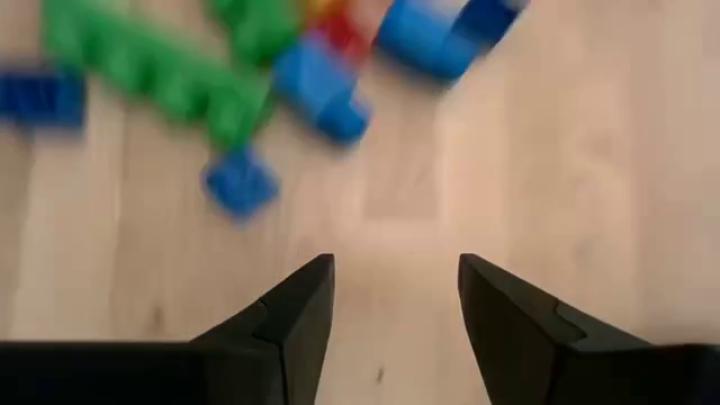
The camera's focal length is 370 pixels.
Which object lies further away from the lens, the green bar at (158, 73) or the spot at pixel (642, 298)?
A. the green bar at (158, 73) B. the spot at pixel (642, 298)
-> B.
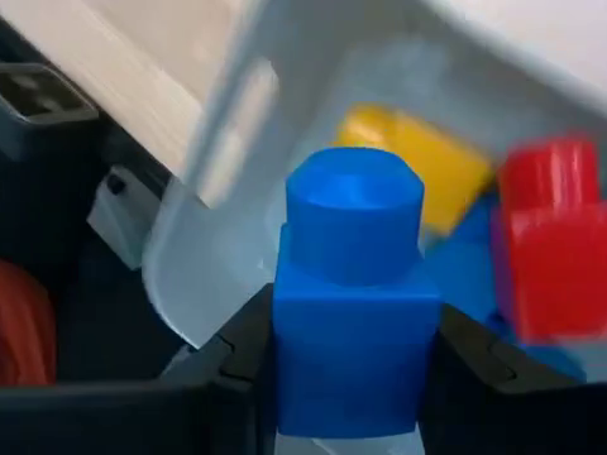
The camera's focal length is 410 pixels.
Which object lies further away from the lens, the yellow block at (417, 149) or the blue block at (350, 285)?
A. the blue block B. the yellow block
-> B.
